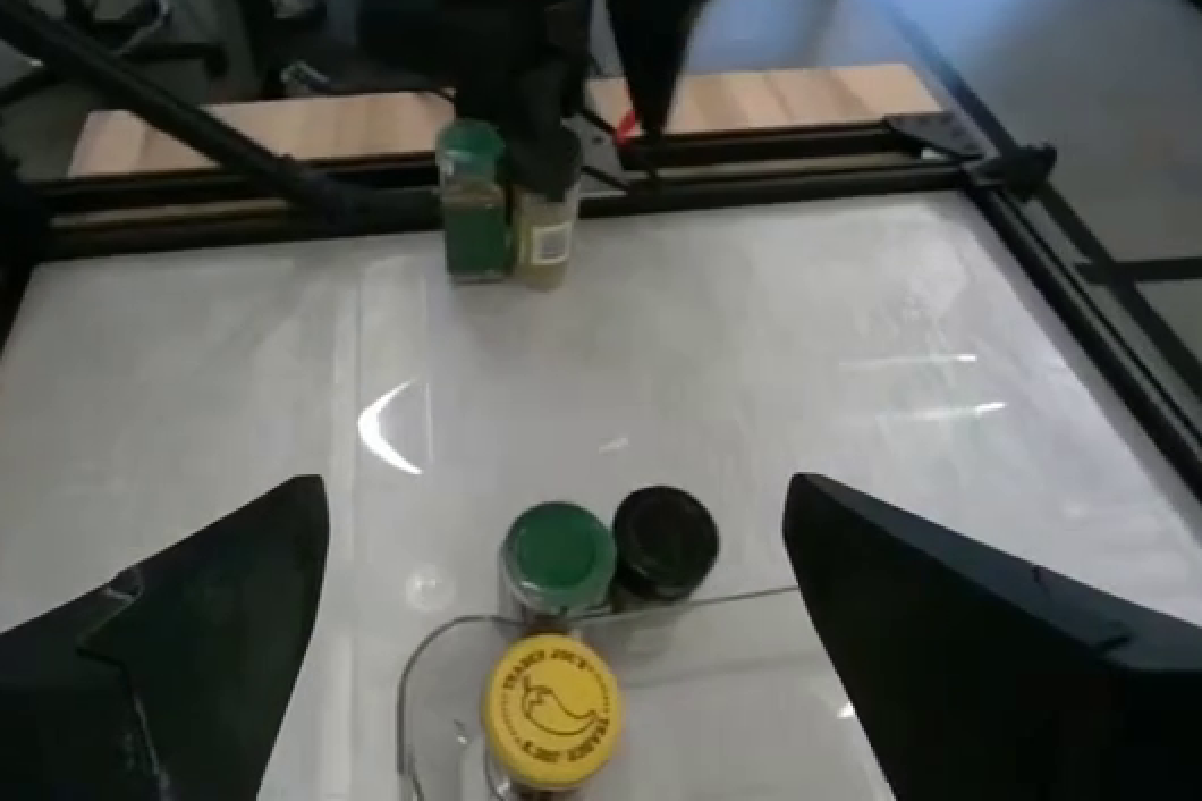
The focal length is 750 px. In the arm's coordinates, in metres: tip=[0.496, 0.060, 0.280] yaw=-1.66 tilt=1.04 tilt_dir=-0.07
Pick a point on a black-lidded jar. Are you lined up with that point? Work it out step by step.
Black-lidded jar: pixel (665, 536)
Going straight down, the gripper lands at: (547, 777)
Gap right in the picture ≈ 0.051 m
Gap up in the picture ≈ 0.090 m
Picture right, in the arm's axes = (cos(yaw), sin(yaw)) = (cos(-1.66), sin(-1.66)) = (-0.089, -0.996)
Picture up, in the arm's axes = (-sin(yaw), cos(yaw)) = (0.996, -0.089)
Move = gap right × picture right + gap up × picture up = 0.051 × (-0.089, -0.996) + 0.090 × (0.996, -0.089) = (0.085, -0.059) m
Goal = tip + move = (0.496, 0.060) + (0.085, -0.059) = (0.581, 0.001) m
Distance to move = √(0.085² + (-0.059)²) = 0.103 m
Lined up (within 0.02 m)? 0.103 ≥ 0.02, so no
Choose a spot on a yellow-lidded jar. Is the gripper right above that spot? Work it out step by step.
Yellow-lidded jar: pixel (549, 709)
Going straight down, the gripper lands at: (547, 777)
Gap right in the picture ≈ 0.001 m
Gap up in the picture ≈ 0.020 m
Picture right, in the arm's axes = (cos(yaw), sin(yaw)) = (cos(-1.66), sin(-1.66)) = (-0.089, -0.996)
Picture up, in the arm's axes = (-sin(yaw), cos(yaw)) = (0.996, -0.089)
Move = gap right × picture right + gap up × picture up = 0.001 × (-0.089, -0.996) + 0.020 × (0.996, -0.089) = (0.020, -0.003) m
Goal = tip + move = (0.496, 0.060) + (0.020, -0.003) = (0.516, 0.057) m
Distance to move = √(0.020² + (-0.003)²) = 0.02022 m
Lined up (within 0.02 m)? 0.02022 ≥ 0.02, so no
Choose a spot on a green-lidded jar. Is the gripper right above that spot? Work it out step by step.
Green-lidded jar: pixel (556, 559)
Going straight down, the gripper lands at: (547, 777)
Gap right in the picture ≈ 0.006 m
Gap up in the picture ≈ 0.079 m
Picture right, in the arm's axes = (cos(yaw), sin(yaw)) = (cos(-1.66), sin(-1.66)) = (-0.089, -0.996)
Picture up, in the arm's axes = (-sin(yaw), cos(yaw)) = (0.996, -0.089)
Move = gap right × picture right + gap up × picture up = 0.006 × (-0.089, -0.996) + 0.079 × (0.996, -0.089) = (0.078, -0.013) m
Goal = tip + move = (0.496, 0.060) + (0.078, -0.013) = (0.574, 0.047) m
Distance to move = √(0.078² + (-0.013)²) = 0.079 m
Lined up (within 0.02 m)? 0.079 ≥ 0.02, so no
